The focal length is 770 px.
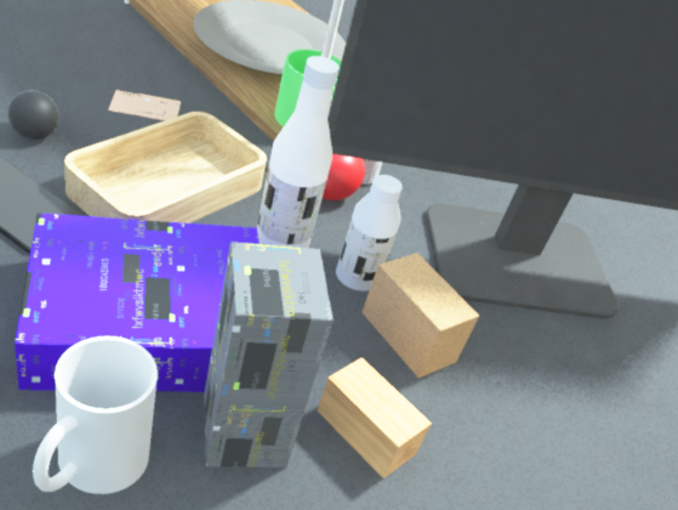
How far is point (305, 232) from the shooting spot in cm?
80.2

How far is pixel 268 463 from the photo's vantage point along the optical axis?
63.5 cm

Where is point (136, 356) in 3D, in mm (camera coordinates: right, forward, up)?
(-154, 577, -77)

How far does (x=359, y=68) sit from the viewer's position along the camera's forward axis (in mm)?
759

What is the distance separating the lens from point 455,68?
2.507ft

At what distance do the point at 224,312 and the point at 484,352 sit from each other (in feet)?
1.12

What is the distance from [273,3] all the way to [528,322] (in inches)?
29.58

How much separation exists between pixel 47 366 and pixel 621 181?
629mm

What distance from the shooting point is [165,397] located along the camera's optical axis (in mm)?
670

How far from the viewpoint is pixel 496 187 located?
3.478 ft

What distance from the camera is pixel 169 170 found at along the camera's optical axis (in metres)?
0.92

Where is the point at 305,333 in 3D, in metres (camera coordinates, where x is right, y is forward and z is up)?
(-0.024, 0.534, -0.055)

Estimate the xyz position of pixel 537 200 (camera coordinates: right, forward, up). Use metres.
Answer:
(0.228, 0.889, 0.062)

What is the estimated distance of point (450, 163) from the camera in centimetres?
83.7

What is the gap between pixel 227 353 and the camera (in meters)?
0.54
